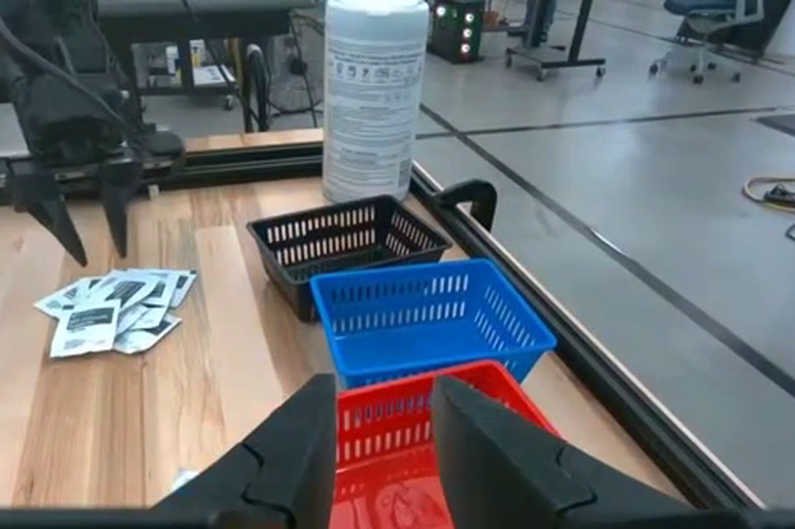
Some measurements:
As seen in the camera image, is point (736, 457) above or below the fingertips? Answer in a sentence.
Point (736, 457) appears below the fingertips in the camera image.
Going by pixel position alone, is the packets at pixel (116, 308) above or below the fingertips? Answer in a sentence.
The packets at pixel (116, 308) appears above the fingertips in the 2D image.
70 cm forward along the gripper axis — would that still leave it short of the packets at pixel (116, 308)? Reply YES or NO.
NO.
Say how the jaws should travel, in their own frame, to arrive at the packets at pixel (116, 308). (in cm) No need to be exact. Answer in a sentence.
Using the gripper's own axes, the move from the fingertips to the packets at pixel (116, 308) is 20 cm to the left, 11 cm down and 34 cm forward.
